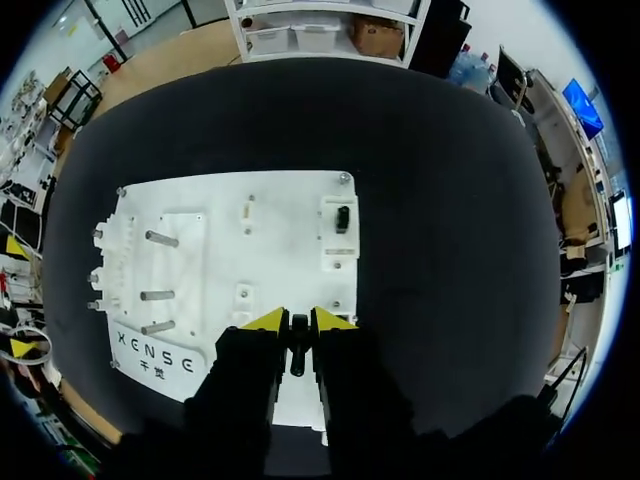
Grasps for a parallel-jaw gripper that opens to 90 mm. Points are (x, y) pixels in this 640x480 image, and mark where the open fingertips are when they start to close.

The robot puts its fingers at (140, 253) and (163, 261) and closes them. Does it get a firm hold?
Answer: No

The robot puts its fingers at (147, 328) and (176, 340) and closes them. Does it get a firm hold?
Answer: No

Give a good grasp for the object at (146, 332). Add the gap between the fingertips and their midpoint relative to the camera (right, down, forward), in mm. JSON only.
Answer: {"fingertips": [[144, 279], [202, 289]], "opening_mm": 72, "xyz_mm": [-124, 45, 157]}

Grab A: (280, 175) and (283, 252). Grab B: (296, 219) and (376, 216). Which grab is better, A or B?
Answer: B

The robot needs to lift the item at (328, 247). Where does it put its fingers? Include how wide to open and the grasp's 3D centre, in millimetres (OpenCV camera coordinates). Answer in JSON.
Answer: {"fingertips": [[306, 230], [368, 230]], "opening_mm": 53, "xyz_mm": [25, -3, 177]}

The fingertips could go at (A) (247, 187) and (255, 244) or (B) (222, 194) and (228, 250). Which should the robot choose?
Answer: A

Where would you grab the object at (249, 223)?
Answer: [[234, 211], [267, 219]]

